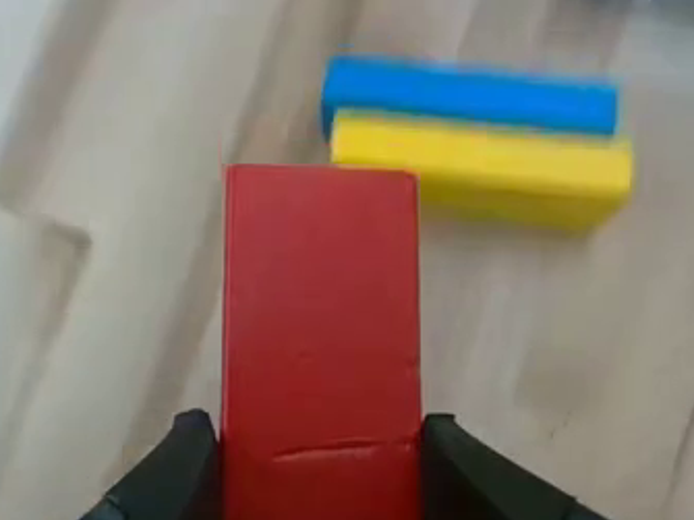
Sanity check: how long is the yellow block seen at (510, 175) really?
7.4 cm.
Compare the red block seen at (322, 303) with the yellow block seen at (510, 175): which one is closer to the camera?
The red block.
